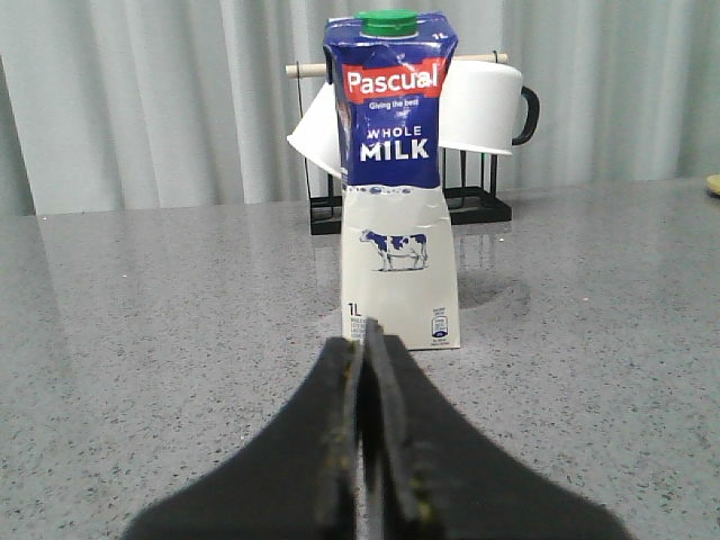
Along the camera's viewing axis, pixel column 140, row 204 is 782 millimeters out.
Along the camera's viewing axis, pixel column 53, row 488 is 249 millimeters out.
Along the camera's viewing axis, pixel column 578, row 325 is 372 millimeters out.
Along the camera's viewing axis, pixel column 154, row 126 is 742 millimeters out.
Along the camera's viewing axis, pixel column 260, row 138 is 753 millimeters out.
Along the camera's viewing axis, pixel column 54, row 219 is 746 millimeters out.
